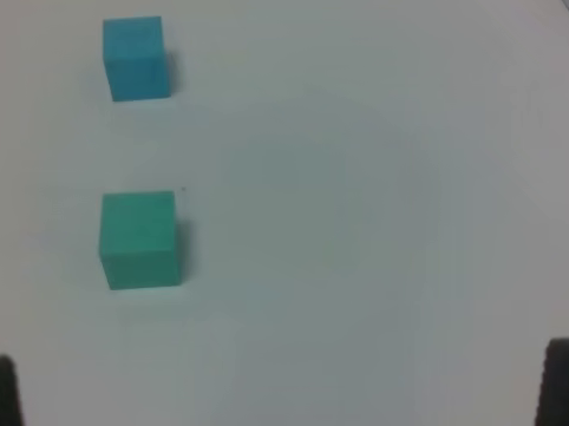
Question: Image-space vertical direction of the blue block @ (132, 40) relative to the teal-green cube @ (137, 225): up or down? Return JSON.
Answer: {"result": "up"}

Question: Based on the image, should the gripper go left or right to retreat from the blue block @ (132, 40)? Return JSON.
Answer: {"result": "right"}

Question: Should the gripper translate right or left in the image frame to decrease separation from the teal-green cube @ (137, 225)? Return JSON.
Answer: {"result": "left"}

